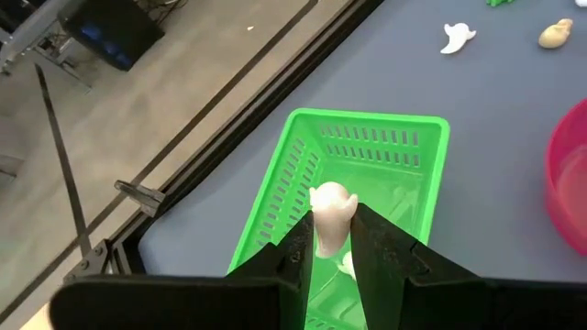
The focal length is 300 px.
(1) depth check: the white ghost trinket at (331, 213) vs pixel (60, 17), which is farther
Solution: pixel (60, 17)
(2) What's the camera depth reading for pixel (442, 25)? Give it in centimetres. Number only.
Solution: 28.0
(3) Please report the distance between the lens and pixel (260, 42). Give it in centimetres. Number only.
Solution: 172.8
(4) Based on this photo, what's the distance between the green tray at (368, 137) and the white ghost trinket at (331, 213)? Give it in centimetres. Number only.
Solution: 13.0
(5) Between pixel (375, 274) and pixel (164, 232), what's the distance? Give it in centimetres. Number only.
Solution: 29.3
